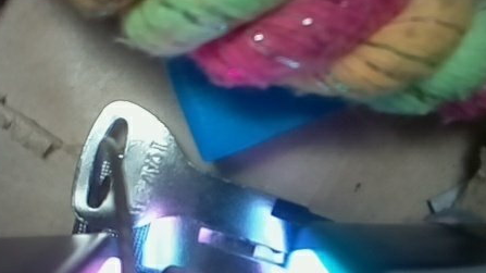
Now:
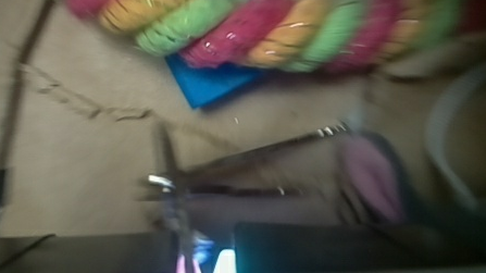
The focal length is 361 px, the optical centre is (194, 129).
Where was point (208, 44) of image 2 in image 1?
[260, 36]
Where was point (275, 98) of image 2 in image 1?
[331, 158]
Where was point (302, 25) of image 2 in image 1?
[442, 23]
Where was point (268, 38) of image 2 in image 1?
[372, 41]
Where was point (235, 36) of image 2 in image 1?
[317, 25]
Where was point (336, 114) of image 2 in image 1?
[423, 193]
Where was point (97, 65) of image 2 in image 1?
[65, 79]
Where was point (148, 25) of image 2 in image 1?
out of view
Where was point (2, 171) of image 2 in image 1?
out of view
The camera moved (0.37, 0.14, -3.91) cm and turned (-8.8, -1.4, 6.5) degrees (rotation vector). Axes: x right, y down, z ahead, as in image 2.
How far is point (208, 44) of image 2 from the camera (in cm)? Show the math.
Same point in image 1: (260, 36)
Lens distortion: small
Without the rotation = (260, 36) rotated by (8.8, 1.4, -6.5) degrees = (258, -35)
Shift in y = -35 - 44 = -79 px
Pixels from centre = -35 - 129 = -164 px
Depth = (focal length * move down - pixels from centre * move ahead) / shift = (361 * 0.14 - (-164) * (-3.91)) / (-79) = (50.54 - 641.24) / (-79) = -590.7 / (-79) = 7.5 cm
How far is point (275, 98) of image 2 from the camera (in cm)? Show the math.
Same point in image 1: (331, 158)
Lens distortion: small
Without the rotation = (331, 158) rotated by (8.8, 1.4, -6.5) degrees = (341, 86)
Shift in x = 341 - 275 = 66 px
Pixels from centre = 341 - 194 = 147 px
Depth = (focal length * move right - pixels from centre * move ahead) / shift = (361 * 0.37 - 147 * (-3.91)) / 66 = (133.57 - (-574.77)) / 66 = 708.34 / 66 = 10.7 cm
